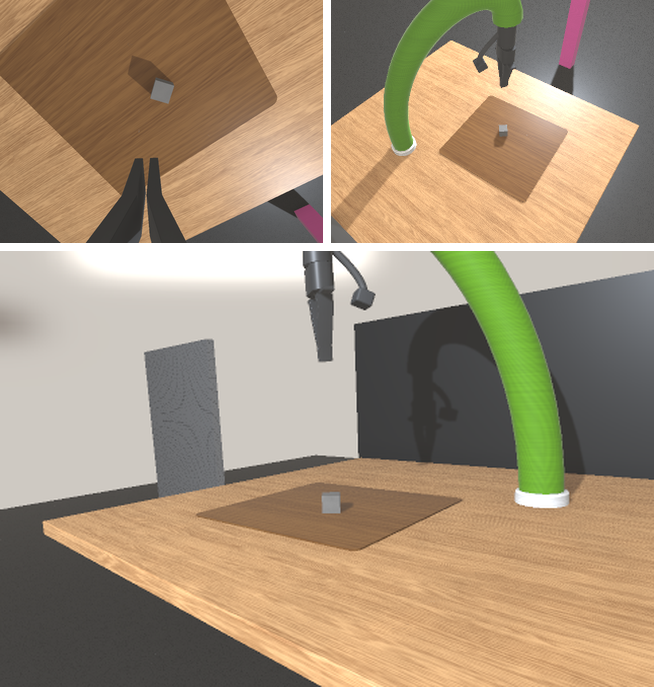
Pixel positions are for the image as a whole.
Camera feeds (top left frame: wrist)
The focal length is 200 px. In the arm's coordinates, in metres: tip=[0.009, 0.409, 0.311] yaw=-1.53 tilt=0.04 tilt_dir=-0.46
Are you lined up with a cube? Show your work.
Cube: at (162, 90)
Spot straight below the gripper: (154, 90)
Error right in the picture ≈ 0.013 m
Error up in the picture ≈ -0.002 m
Picture right, in the arm's axes = (cos(yaw), sin(yaw)) = (cos(-1.53), sin(-1.53)) = (0.041, -0.999)
Picture up, in the arm's axes = (-sin(yaw), cos(yaw)) = (0.999, 0.041)
Move = error right * picture right + error up * picture up = 0.013 * (0.041, -0.999) + (-0.002) * (0.999, 0.041) = (-0.001, -0.013) m
New position = tip + move = (0.009, 0.409) + (-0.001, -0.013) = (0.008, 0.396) m
Length of the move = sqrt((-0.001)^2 + (-0.013)^2) = 0.013 m
Lined up (within 0.02 m)? 0.013 < 0.02, so yes
